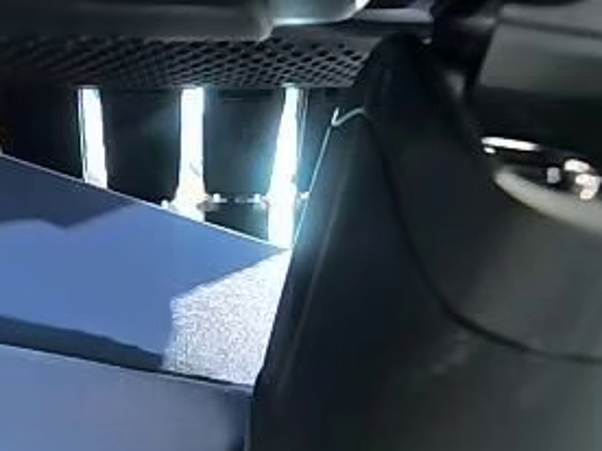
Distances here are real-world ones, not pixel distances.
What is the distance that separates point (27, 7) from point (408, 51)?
3.4 centimetres

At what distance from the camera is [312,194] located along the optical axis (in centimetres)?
6.9

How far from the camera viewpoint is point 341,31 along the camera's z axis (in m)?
0.09

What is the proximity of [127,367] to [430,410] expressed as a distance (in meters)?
0.04

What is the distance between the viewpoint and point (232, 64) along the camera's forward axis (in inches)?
3.78

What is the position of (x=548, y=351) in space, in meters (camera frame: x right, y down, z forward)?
(0.020, 0.011, 0.060)

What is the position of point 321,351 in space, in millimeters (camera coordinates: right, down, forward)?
(2, 13, 69)

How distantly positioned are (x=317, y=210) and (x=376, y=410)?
20 millimetres

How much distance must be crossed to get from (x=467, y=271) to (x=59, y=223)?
0.06 m

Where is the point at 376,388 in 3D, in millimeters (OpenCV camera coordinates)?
(7, 16, 66)

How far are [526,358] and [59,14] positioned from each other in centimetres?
5.0

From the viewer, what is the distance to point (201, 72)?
97mm

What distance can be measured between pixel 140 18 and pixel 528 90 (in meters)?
0.03

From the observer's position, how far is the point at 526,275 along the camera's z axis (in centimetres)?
5.7

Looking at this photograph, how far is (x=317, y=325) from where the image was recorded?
0.07 meters

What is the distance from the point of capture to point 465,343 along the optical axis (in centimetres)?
6.0

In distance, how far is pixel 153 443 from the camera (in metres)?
0.09

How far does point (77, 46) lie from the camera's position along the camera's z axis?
0.08 meters
